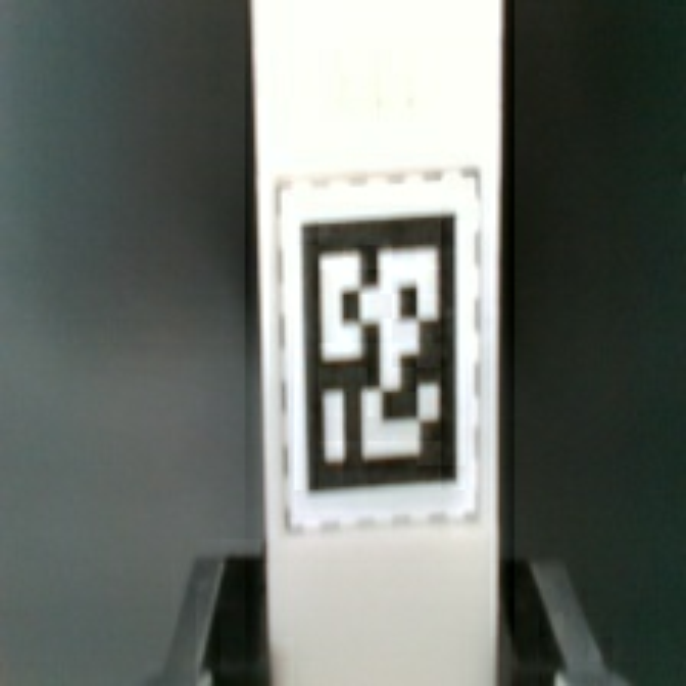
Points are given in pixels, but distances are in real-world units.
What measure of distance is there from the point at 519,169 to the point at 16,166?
0.108 m

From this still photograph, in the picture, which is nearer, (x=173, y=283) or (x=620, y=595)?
(x=173, y=283)

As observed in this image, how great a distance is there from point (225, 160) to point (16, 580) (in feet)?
0.253

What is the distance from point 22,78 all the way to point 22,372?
0.118 ft

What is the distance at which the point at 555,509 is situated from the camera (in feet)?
0.407

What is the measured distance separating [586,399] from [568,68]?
45 mm

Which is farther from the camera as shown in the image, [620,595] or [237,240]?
[620,595]

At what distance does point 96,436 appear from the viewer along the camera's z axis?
0.112m

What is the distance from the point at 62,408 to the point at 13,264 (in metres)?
0.020

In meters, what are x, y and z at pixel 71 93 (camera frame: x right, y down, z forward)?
(-0.057, -0.029, 0.101)

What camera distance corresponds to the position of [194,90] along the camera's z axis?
0.102 metres

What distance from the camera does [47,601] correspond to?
11.8 cm

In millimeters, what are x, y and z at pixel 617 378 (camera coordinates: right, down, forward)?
(66, 6, 118)

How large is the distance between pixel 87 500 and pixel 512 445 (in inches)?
4.04

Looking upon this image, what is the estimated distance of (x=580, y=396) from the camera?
0.119 m

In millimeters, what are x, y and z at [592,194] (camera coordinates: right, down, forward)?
(55, -18, 110)

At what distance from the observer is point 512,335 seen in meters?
0.116

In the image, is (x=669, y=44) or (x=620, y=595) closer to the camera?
(x=669, y=44)

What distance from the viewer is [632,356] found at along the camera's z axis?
117 millimetres

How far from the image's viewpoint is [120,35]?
0.326 feet

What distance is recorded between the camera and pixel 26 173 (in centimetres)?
10.2
